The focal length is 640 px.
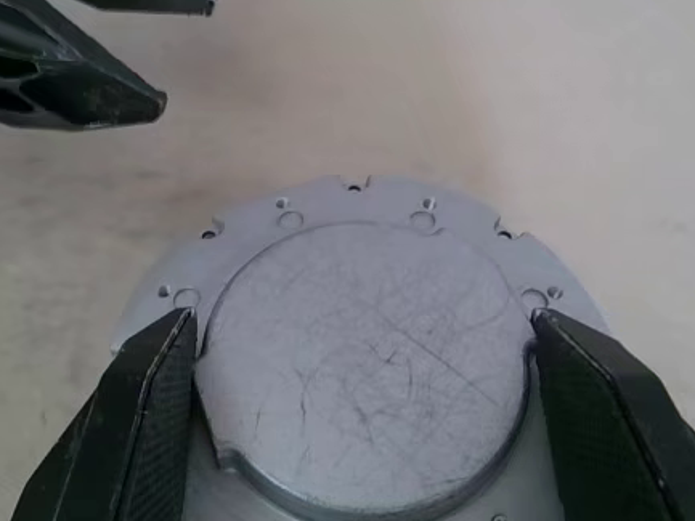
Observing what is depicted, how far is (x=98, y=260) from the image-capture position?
15.1 centimetres

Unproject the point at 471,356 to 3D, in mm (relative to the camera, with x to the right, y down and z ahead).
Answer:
(19, 15, 101)

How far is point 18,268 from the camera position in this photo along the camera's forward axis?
0.148 m

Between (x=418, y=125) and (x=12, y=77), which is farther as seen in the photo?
(x=418, y=125)

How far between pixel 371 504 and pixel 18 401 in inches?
3.44

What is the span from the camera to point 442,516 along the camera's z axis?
0.294 feet

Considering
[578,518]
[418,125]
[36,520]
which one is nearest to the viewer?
[36,520]

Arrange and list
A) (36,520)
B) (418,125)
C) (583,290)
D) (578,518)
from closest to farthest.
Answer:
(36,520), (578,518), (583,290), (418,125)

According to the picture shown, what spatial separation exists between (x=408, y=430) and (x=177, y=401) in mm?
34

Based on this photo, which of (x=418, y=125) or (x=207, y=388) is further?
(x=418, y=125)

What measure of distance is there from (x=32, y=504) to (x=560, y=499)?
6.9 centimetres

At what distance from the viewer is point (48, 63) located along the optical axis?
0.323 ft

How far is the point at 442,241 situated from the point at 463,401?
30mm

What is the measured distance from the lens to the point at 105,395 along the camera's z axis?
7.6 cm

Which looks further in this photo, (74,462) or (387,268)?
(387,268)

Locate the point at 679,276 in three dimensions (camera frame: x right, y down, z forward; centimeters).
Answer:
(8.0, 0.4, 15.7)

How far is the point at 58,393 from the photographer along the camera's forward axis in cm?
13.4

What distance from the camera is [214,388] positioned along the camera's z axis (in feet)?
0.314

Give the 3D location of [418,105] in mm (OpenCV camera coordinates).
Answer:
(21, -47, 189)

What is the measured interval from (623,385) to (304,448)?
43mm

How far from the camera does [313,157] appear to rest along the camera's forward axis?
175mm

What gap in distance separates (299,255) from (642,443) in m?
0.059

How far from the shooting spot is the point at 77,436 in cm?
7.0
